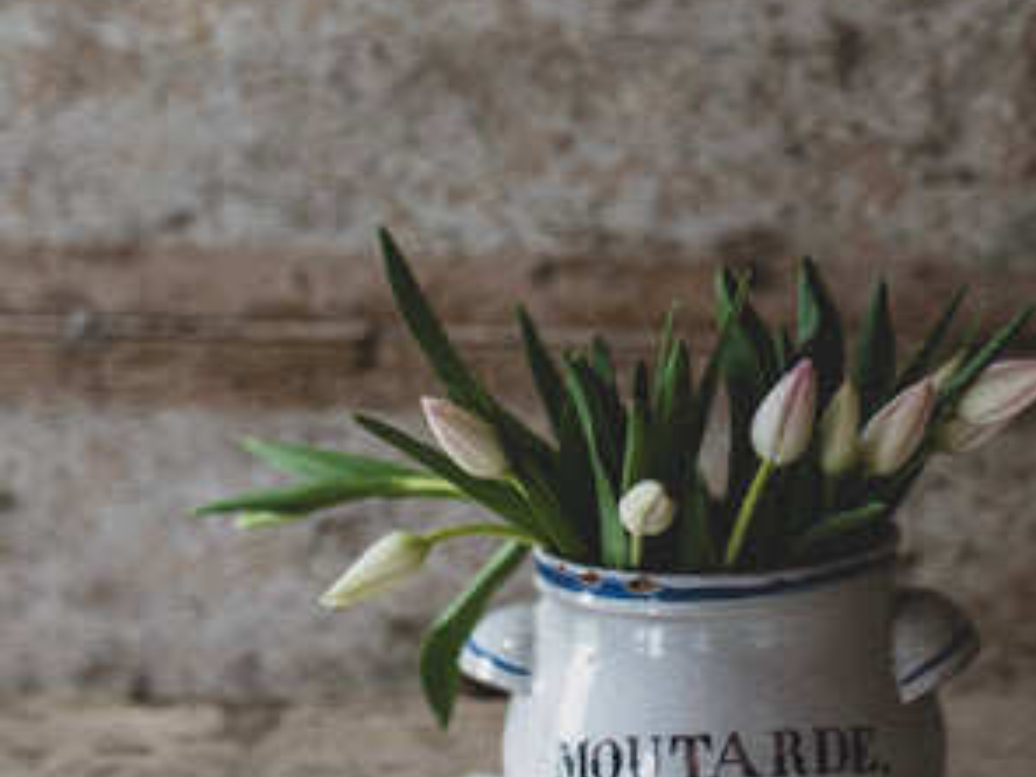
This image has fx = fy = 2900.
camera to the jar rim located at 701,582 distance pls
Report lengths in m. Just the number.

1.00

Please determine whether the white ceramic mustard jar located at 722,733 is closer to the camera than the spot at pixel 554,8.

Yes.

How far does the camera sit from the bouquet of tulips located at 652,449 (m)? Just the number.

1.02

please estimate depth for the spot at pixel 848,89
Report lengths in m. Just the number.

1.38

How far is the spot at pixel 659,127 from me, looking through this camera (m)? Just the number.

1.38

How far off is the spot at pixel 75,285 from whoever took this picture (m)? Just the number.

1.39

